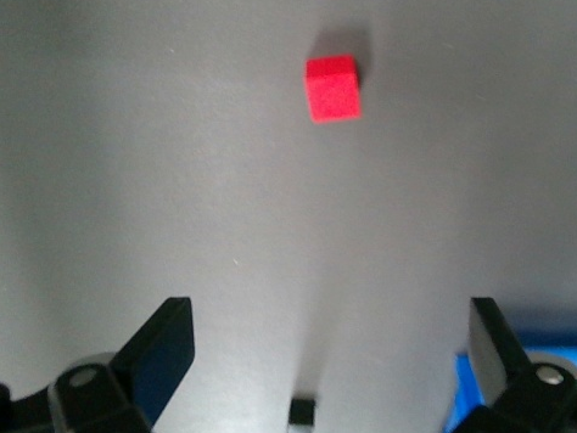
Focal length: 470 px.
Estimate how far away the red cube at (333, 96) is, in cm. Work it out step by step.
Physical span ≈ 4.7 cm
Edges: (328, 56), (336, 120)
Apparent span = √((336 − 328)² + (120 − 56)²) = 64 px
Depth = focal length × physical span ÷ apparent span = 470 × 4.7 ÷ 64 = 34.5 cm
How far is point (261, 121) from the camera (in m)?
0.381
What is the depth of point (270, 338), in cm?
54.1
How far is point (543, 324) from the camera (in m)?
0.545
